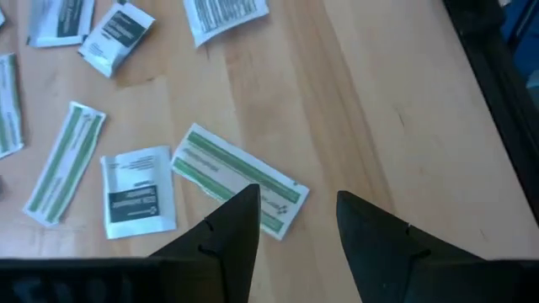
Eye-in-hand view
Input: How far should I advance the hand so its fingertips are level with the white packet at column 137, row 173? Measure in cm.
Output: 7.3 cm
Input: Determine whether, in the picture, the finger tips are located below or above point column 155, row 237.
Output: Above
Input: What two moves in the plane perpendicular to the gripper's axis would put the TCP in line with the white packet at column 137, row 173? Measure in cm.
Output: 10.2 cm left and 2.1 cm down
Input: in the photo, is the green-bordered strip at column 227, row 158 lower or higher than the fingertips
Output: Higher
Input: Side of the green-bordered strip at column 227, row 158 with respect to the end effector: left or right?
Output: Left
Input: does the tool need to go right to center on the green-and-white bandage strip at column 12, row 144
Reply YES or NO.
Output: NO
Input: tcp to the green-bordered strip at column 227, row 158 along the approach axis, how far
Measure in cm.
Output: 6.6 cm
